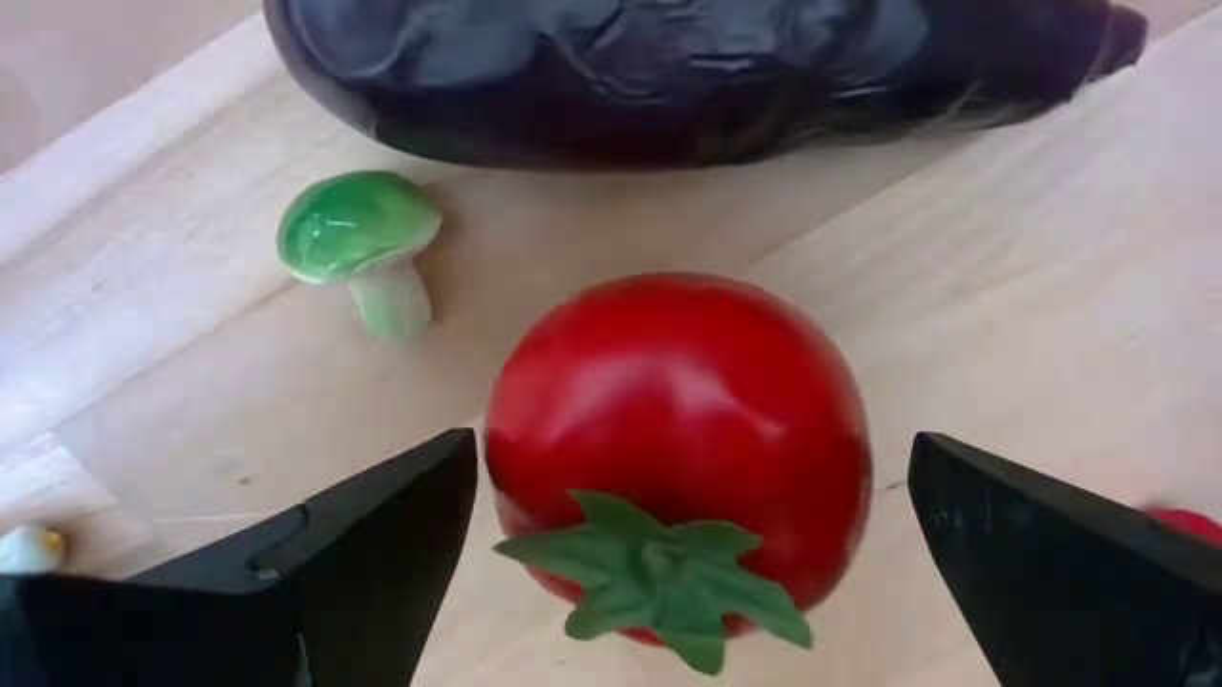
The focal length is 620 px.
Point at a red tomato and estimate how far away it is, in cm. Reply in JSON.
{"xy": [667, 449], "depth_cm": 9.8}
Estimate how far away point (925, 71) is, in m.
0.107
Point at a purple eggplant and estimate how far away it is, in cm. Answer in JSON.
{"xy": [690, 77], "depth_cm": 9.7}
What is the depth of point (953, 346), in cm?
15.7
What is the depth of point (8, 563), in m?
0.147
